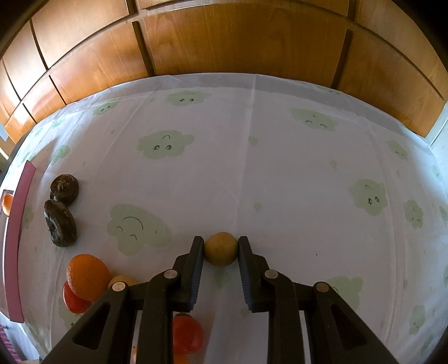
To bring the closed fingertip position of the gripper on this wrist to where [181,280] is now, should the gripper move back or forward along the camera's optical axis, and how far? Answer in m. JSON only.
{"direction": "back", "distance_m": 0.057}

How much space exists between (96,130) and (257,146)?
240 millimetres

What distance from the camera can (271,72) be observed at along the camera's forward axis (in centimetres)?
25.0

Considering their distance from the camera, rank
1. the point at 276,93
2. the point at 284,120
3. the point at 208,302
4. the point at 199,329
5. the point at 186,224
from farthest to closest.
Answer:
the point at 276,93 > the point at 284,120 > the point at 186,224 > the point at 208,302 > the point at 199,329

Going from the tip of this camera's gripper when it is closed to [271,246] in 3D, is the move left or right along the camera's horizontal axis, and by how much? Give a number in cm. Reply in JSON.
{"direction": "right", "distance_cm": 3.8}

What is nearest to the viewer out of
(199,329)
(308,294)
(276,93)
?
(308,294)

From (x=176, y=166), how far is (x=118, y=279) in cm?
11.3

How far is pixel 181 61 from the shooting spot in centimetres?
25.6

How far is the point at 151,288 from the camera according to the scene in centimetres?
6.2

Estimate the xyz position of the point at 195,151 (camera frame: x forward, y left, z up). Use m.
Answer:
(0.168, 0.025, 0.044)

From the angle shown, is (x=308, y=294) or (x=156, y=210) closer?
(x=308, y=294)

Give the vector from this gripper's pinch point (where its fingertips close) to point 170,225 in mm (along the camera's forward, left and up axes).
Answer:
(5, 42, 12)

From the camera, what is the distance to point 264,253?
0.395ft

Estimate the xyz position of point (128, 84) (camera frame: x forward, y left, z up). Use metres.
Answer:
(0.272, 0.194, 0.235)

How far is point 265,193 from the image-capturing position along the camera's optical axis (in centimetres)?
14.3

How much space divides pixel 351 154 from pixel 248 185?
0.140m

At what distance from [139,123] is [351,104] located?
0.354 m

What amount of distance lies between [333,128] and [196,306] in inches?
9.76

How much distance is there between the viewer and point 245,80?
235mm

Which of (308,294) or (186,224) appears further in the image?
(186,224)

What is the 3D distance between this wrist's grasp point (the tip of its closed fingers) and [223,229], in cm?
1.0

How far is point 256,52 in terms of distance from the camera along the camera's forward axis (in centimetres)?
22.3

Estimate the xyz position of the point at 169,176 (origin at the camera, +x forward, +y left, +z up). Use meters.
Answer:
(0.156, 0.048, 0.018)

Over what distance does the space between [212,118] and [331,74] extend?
0.849 ft

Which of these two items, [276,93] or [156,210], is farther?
[276,93]

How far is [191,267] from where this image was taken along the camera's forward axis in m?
0.080

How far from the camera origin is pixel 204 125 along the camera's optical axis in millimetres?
186
